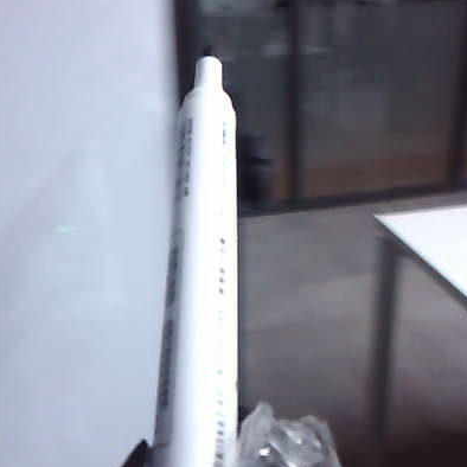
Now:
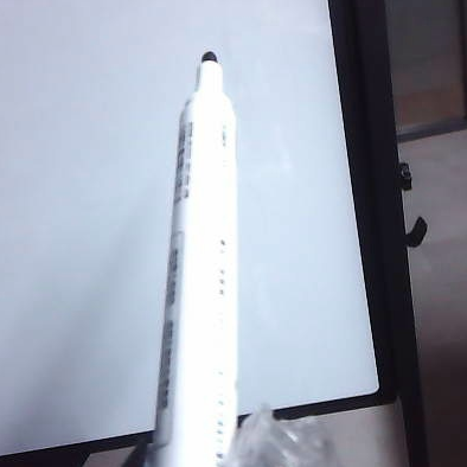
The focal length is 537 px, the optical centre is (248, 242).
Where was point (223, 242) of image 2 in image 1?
moved
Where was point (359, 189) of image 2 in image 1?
hidden
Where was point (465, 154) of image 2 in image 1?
[289, 236]
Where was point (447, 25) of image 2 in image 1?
[279, 116]
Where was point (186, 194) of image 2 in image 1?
moved
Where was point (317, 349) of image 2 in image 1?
out of view
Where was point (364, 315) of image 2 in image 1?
out of view
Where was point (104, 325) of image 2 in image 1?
out of view
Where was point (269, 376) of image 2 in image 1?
out of view
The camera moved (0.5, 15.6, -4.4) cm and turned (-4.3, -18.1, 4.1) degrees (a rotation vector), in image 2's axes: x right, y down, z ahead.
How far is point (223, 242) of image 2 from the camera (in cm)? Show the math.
In image 1: it moved, so can't triangulate
Depth by eye ≈ 12.0 cm
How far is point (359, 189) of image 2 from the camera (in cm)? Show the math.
In image 1: hidden, so can't triangulate
Depth by eye ≈ 45.1 cm
